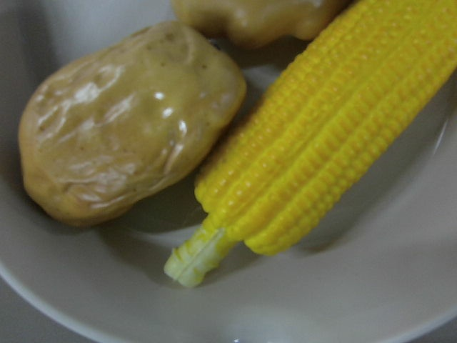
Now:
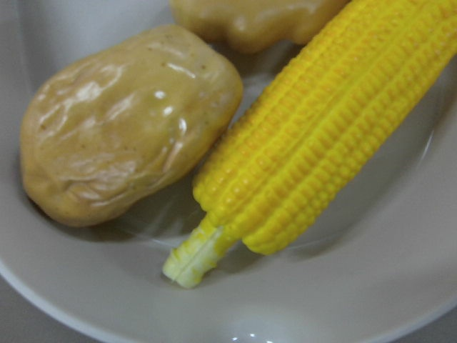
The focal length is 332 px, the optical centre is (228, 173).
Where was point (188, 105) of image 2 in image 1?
moved
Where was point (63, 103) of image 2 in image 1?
moved
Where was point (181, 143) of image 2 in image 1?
moved
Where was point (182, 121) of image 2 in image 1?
moved
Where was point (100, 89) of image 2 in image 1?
moved
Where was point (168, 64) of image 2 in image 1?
moved
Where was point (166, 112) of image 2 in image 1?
moved
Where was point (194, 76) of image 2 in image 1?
moved
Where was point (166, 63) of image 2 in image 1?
moved
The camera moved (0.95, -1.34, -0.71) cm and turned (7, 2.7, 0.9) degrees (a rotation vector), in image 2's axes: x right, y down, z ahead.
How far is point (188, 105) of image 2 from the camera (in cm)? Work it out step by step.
In image 1: it moved, so can't triangulate
Depth ≈ 11.6 cm
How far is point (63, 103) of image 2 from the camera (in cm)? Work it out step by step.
In image 1: it moved, so can't triangulate
Depth ≈ 11.7 cm
